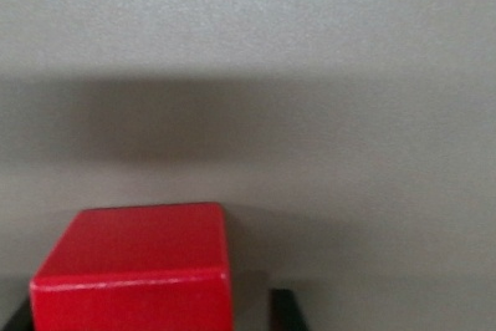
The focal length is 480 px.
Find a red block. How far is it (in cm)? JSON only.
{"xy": [132, 289], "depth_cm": 11.1}
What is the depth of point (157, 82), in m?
0.152
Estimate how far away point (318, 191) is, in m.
0.158
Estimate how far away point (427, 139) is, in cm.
15.5
